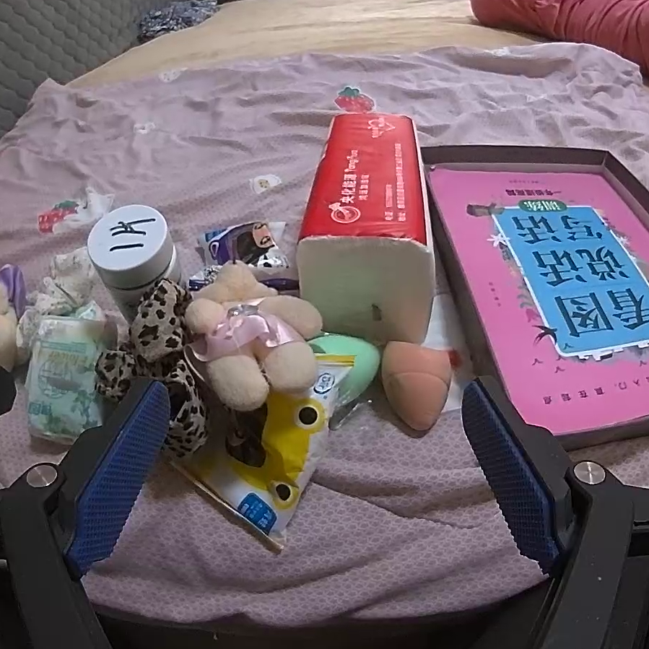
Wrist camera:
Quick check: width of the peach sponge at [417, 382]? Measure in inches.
It's about 1.5 in across.
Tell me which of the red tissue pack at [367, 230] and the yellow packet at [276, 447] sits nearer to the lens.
Should be the yellow packet.
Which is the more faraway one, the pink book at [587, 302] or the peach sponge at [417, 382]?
the pink book
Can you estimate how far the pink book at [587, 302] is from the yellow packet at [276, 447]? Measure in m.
Straight line: 0.241 m.
